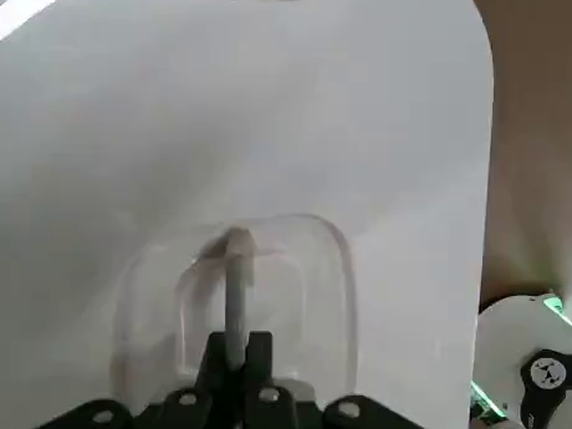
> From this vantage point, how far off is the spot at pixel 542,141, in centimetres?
47.3 cm
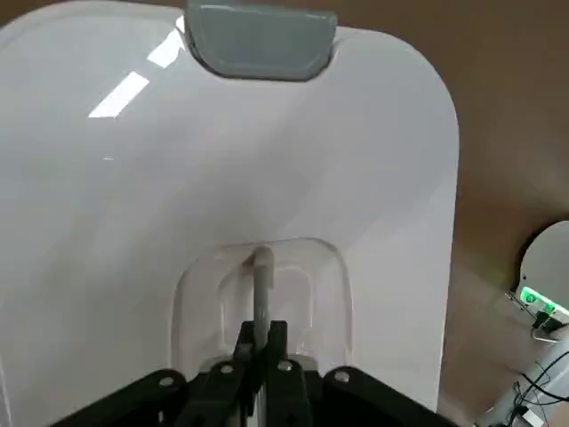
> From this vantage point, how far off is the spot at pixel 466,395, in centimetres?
68.5 cm
